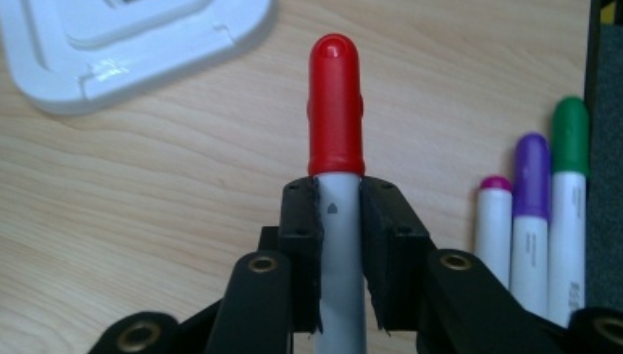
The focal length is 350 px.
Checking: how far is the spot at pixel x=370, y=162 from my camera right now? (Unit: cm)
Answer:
19.3 centimeters or so.
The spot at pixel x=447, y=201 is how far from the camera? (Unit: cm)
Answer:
That's 18.5 centimeters.
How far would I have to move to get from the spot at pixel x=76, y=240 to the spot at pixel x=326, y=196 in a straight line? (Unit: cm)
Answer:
Around 15.5 centimeters, point to point.
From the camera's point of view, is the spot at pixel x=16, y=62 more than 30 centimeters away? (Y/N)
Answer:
N
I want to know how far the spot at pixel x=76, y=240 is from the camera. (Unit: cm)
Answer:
18.3 centimeters from the camera.
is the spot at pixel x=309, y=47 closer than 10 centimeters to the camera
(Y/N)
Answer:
N
